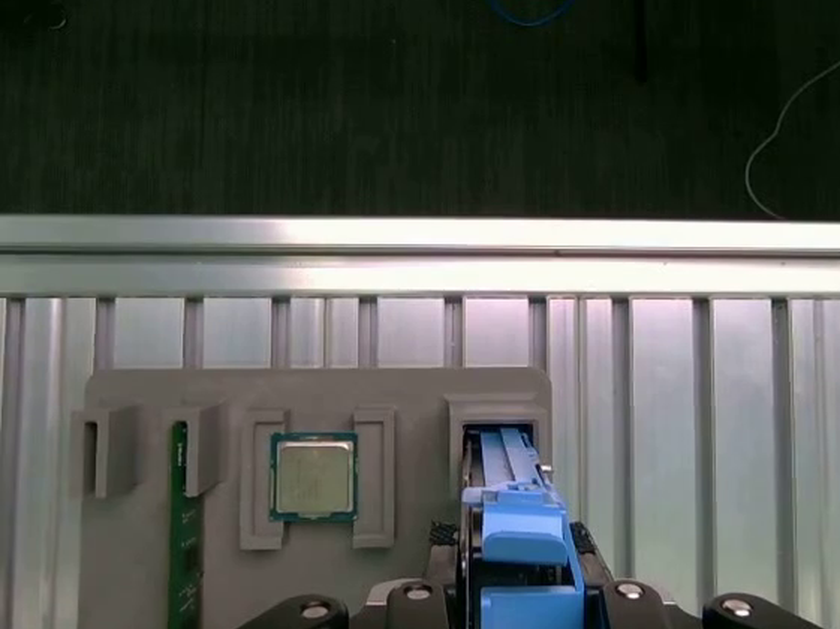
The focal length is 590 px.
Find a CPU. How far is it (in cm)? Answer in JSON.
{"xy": [313, 476], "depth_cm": 25.3}
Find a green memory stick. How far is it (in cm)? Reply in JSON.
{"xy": [183, 548], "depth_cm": 24.5}
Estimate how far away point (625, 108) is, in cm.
113.6
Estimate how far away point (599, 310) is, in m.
0.29
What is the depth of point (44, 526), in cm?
26.2
